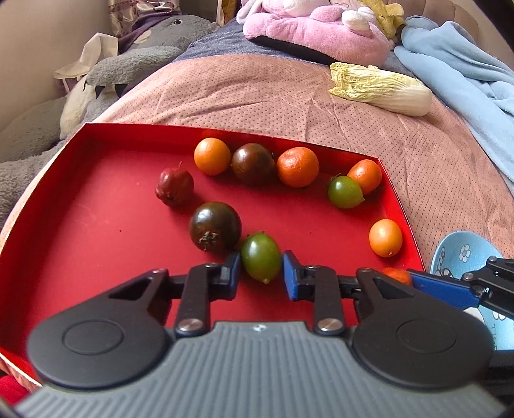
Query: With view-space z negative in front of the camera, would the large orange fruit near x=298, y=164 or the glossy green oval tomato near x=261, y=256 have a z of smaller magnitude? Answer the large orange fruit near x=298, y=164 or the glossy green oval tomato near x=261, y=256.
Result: The glossy green oval tomato
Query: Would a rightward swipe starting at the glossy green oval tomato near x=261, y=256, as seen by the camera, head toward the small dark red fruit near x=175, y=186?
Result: No
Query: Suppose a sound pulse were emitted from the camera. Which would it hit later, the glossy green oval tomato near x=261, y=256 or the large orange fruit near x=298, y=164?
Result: The large orange fruit
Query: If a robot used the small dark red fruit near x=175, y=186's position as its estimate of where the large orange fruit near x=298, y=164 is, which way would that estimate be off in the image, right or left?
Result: Left
